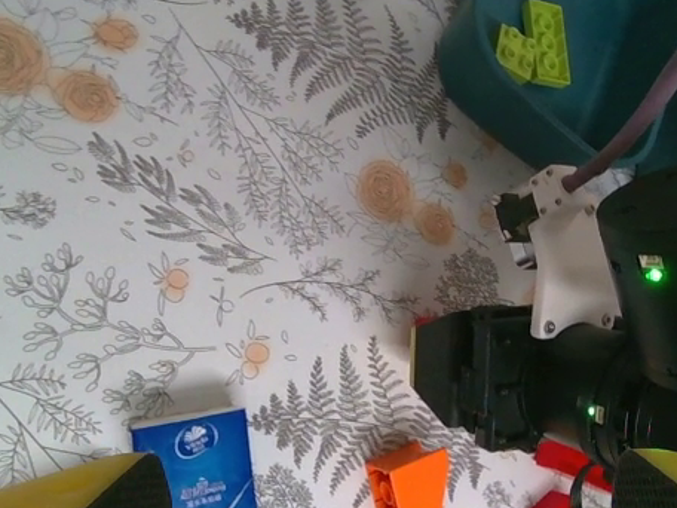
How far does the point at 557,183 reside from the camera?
26.7 centimetres

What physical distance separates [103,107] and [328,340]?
174 millimetres

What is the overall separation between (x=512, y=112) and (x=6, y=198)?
282 mm

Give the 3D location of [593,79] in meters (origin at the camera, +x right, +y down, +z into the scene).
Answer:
(0.207, -0.142, 0.459)

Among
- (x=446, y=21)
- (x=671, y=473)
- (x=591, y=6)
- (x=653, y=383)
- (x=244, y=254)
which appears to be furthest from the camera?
(x=591, y=6)

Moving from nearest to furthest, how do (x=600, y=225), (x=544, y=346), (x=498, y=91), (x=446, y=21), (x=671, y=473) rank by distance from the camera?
(x=671, y=473) → (x=600, y=225) → (x=544, y=346) → (x=498, y=91) → (x=446, y=21)

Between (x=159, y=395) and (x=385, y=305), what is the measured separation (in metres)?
0.139

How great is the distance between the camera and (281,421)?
31.8 cm

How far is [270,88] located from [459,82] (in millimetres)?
122

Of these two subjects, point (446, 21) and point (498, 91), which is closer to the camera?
point (498, 91)

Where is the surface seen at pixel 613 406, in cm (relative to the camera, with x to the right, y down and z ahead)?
(10.7, 5.9, 21.6)

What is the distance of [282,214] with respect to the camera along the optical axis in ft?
1.110

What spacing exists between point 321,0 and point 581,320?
25.4 cm

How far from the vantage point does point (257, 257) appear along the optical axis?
1.076 ft

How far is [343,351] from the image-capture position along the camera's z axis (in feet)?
1.113

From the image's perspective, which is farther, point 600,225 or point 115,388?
point 115,388

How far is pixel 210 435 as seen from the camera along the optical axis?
276 mm

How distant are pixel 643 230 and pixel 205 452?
0.697 ft

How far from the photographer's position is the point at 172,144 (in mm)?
320

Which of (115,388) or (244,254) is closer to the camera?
(115,388)

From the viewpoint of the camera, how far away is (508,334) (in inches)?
9.91

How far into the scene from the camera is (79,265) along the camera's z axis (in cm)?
29.2

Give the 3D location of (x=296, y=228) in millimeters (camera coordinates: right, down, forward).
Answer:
(-24, -15, 340)
